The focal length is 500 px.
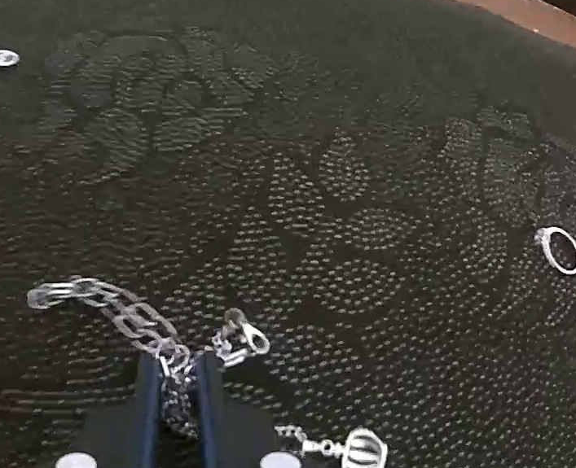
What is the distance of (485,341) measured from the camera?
0.146 meters

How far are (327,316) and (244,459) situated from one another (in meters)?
0.064

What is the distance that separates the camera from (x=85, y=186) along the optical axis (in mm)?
154

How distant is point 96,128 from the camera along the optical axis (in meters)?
0.169

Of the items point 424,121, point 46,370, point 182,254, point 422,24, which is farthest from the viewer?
point 422,24

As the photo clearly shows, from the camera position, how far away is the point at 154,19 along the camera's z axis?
0.207 meters

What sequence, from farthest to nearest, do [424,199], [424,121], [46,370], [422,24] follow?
[422,24] > [424,121] > [424,199] > [46,370]

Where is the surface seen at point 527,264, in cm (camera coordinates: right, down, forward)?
(8.6, 1.0, 16.4)

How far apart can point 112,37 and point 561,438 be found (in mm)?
231

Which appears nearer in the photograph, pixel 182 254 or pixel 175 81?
pixel 182 254

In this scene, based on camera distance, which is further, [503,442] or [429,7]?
[429,7]

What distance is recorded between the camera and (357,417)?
129mm

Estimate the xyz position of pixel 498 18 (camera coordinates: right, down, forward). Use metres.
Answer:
(0.130, -0.124, 0.258)

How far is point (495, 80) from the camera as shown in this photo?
218 mm

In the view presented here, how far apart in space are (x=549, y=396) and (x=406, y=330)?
0.055m

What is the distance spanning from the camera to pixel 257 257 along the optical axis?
150mm

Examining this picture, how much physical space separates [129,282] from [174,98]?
78mm

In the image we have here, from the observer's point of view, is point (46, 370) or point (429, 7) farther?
point (429, 7)

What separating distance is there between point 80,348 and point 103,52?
0.424ft

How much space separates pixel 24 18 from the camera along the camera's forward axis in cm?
20.2

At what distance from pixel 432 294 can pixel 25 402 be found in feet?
0.405

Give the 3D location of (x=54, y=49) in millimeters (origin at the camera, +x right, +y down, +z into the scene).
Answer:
(-98, -83, 191)

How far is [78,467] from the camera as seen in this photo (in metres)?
0.072
